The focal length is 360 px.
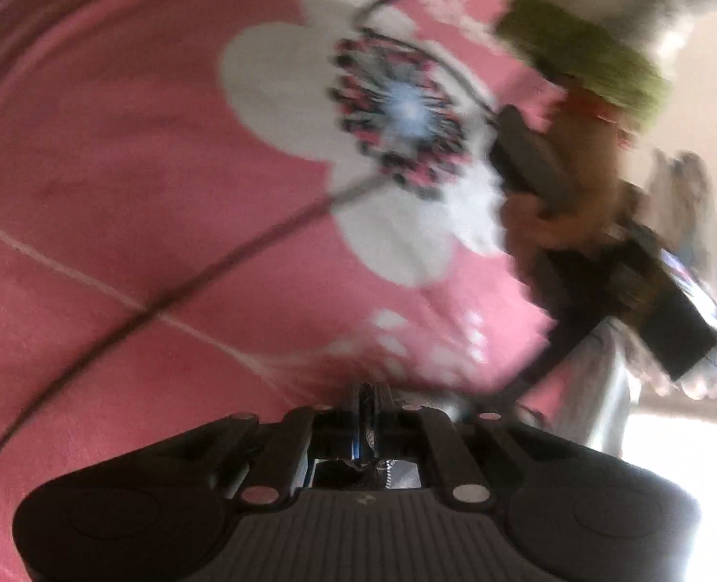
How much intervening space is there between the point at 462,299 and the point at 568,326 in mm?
99

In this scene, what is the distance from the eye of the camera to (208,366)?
163 mm

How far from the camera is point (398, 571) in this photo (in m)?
0.04

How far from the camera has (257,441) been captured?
8.0 cm

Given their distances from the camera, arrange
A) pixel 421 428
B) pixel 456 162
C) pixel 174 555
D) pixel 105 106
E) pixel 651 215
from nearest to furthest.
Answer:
pixel 174 555 → pixel 421 428 → pixel 105 106 → pixel 456 162 → pixel 651 215

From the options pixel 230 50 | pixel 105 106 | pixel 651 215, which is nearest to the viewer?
pixel 105 106

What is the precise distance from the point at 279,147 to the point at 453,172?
0.13 meters

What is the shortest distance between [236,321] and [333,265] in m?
0.06

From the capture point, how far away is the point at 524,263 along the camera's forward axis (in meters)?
0.18

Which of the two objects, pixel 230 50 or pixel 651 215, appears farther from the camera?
pixel 651 215

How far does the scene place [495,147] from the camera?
0.18 m

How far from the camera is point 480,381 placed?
0.894 ft

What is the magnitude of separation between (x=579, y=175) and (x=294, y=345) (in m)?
0.18

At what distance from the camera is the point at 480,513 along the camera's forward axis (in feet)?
0.16

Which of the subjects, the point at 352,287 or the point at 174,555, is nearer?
the point at 174,555

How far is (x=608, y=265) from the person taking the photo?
0.14m

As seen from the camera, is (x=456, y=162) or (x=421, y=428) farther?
(x=456, y=162)

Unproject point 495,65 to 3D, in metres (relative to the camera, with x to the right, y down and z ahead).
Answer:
(0.132, -0.224, 0.285)

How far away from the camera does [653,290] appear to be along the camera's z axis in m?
0.13

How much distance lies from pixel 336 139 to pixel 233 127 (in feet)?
0.20

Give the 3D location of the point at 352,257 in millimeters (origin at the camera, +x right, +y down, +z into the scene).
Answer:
(-3, -19, 201)

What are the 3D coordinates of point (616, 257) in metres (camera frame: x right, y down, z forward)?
(0.126, -0.018, 0.142)

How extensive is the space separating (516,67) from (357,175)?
0.883 ft
